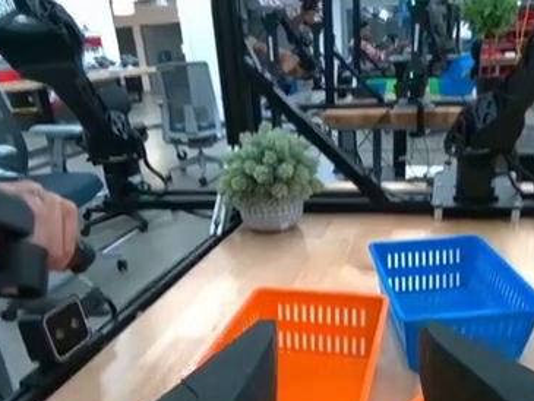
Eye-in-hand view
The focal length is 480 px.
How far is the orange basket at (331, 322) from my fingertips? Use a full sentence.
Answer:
Distance from the claw tips to the orange basket at (331, 322) is estimated at 26.2 centimetres.
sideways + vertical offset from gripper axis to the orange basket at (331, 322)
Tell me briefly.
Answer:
Move 0.8 centimetres right and 11.9 centimetres down.
